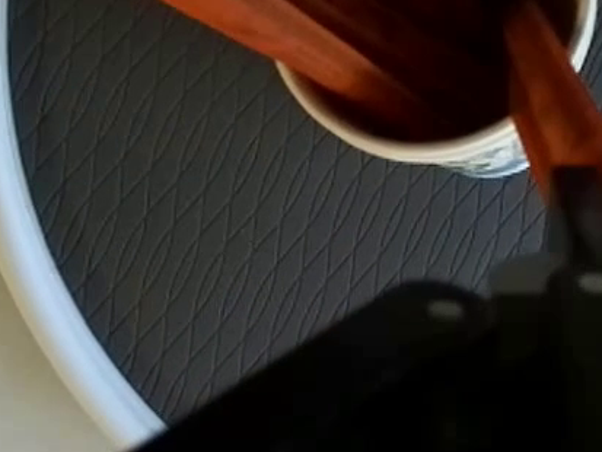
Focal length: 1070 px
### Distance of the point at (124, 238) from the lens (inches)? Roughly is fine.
Maybe 16 in.

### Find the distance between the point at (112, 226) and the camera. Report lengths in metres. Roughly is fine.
Approximately 0.39 m.

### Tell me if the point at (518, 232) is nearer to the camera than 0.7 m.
yes

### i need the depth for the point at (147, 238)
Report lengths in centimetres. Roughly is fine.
40 cm.

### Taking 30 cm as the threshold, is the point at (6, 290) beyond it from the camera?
yes

